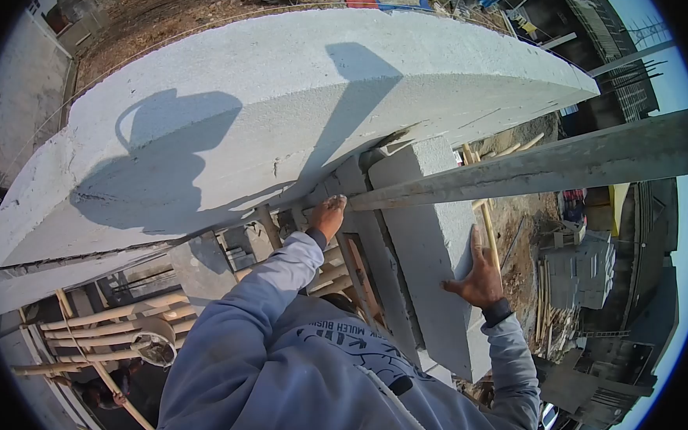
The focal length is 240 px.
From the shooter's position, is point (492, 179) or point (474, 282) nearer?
point (492, 179)

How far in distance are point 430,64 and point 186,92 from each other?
237mm

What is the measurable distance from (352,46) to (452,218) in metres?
0.340

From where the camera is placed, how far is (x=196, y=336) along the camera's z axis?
0.213 metres

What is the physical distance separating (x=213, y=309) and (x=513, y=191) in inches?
14.41

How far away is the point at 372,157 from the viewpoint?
0.601 metres

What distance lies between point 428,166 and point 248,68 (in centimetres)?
33.3

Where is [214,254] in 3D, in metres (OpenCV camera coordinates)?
(-0.608, 0.191, 1.010)

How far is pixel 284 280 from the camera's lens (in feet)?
1.184

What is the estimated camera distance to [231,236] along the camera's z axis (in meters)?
2.447

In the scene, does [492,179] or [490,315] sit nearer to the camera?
[492,179]

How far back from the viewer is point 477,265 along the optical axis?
39.1 centimetres

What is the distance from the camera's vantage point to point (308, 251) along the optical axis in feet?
1.327

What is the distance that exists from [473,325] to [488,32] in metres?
0.550

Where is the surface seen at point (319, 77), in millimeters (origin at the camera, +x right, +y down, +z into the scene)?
(-20, -113, 176)

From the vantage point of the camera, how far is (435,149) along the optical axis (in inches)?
16.16

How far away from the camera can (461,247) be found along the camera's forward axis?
41.6 centimetres

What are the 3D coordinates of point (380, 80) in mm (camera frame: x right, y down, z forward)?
(34, -124, 196)

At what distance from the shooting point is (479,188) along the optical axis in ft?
0.726

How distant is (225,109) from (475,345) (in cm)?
59.4
